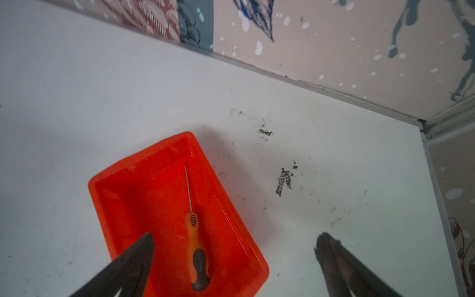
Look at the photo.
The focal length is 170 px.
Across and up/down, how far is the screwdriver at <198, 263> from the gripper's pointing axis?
The in-plane displacement from the gripper axis to the screwdriver at <198, 263> amounts to 4.5 centimeters left and 11.5 centimeters down.
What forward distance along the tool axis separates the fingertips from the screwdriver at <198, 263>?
The axial distance from the jaws to the screwdriver at <198, 263> is 5.6 centimeters.
